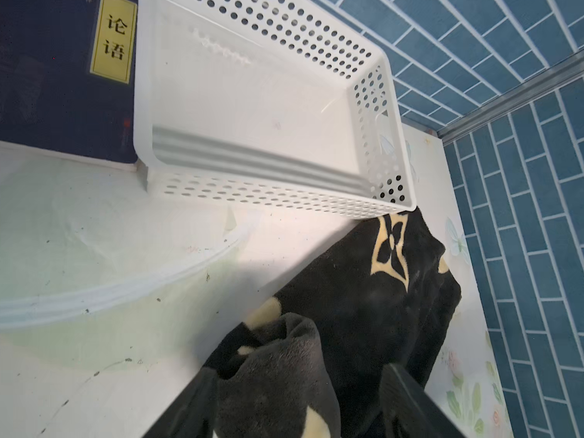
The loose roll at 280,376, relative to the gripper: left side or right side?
left
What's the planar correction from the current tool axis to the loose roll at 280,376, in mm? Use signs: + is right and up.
[-17, -99]
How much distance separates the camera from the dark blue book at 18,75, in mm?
210
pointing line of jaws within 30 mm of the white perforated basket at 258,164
Nope.
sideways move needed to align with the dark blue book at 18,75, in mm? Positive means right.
-232
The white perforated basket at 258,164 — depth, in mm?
320
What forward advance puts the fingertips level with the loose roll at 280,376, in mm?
59
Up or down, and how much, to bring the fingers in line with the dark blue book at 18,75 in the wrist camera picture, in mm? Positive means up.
89
